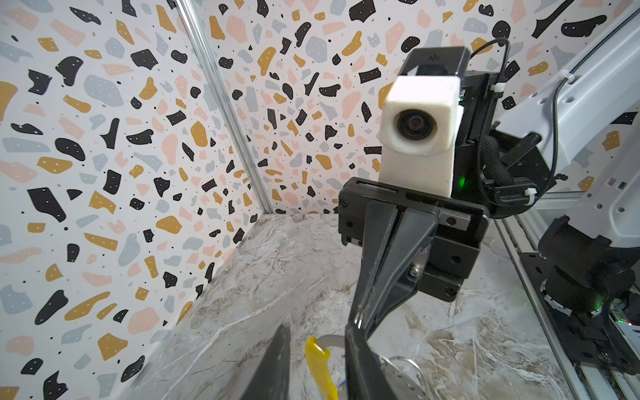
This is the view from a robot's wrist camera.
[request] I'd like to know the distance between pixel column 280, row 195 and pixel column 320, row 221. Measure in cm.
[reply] 22.2
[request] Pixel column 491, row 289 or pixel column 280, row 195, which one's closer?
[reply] pixel column 491, row 289
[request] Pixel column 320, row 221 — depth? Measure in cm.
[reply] 73.5
